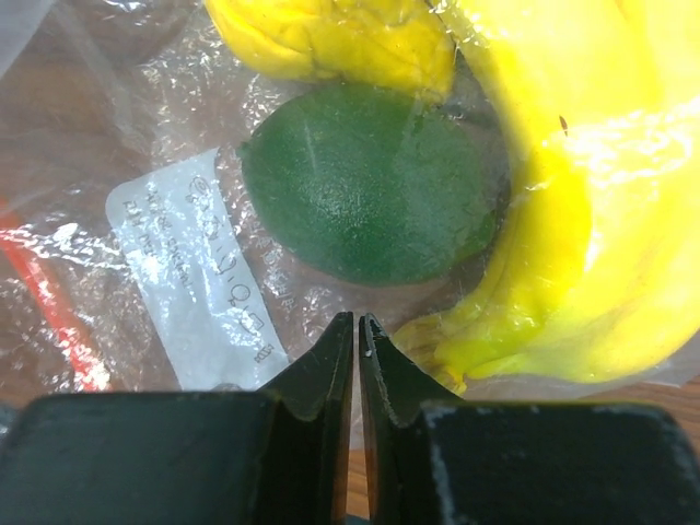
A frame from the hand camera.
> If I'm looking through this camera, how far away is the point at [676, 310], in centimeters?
11.8 centimeters.
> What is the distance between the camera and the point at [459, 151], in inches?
4.9 inches.
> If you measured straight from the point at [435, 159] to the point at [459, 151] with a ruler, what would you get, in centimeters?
0.7 centimeters.
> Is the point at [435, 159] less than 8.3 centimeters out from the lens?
No.
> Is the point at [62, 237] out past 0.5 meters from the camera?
No.
